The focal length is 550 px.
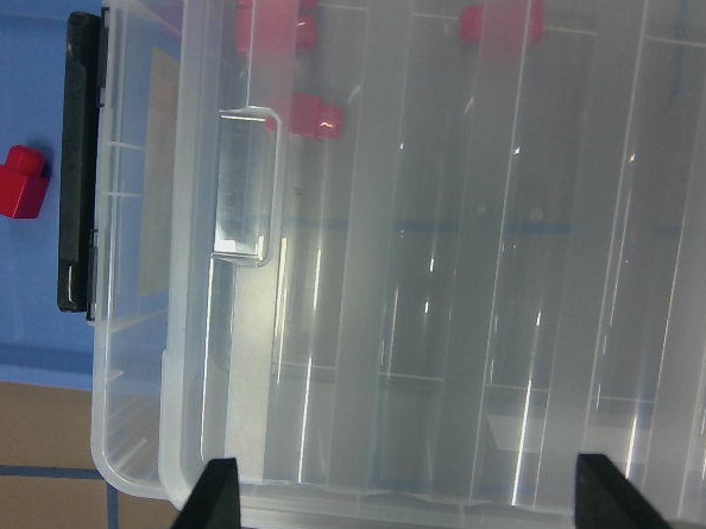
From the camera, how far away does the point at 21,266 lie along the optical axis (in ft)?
1.60

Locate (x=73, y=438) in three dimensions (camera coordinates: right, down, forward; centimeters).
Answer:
(-25.5, 15.8, 50.3)

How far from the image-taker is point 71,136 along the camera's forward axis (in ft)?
1.08

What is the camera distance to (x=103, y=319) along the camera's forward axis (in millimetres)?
315

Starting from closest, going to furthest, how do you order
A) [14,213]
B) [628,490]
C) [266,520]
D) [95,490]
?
[628,490] < [266,520] < [14,213] < [95,490]

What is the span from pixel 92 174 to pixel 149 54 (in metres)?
0.08

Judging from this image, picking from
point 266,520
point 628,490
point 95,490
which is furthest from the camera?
point 95,490

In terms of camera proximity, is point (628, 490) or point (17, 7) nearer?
point (628, 490)

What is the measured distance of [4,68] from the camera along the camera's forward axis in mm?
468

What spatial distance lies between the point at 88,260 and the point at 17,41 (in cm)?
26.3

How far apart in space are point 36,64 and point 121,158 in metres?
0.24

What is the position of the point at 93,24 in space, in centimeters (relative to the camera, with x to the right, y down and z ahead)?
(-15.0, -13.9, 32.1)

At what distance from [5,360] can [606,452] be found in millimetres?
475

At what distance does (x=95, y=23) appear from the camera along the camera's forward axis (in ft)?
1.06

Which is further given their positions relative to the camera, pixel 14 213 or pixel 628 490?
pixel 14 213

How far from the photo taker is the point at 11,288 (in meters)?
0.49

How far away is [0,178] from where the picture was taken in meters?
0.45

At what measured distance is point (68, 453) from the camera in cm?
50.5

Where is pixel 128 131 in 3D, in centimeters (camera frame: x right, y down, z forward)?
(-12.5, -7.4, 31.0)

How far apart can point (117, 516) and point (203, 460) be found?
0.26 meters

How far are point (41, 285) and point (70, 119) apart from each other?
22.0 cm

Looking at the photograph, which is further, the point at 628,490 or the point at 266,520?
the point at 266,520

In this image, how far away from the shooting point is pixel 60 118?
47.2 centimetres
